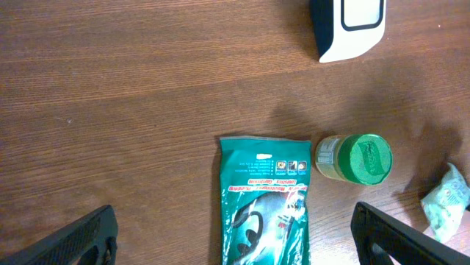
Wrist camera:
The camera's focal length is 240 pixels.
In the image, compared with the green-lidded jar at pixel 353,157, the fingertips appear lower.
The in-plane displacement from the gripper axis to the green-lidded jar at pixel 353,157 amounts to 14.9cm to the right and 8.8cm down.
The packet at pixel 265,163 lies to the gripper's right.
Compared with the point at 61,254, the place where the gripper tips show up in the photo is higher.
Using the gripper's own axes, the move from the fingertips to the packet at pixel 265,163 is 4.2cm to the right, 11.6cm down and 21.6cm forward.
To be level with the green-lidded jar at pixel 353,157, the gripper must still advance 18.5cm.
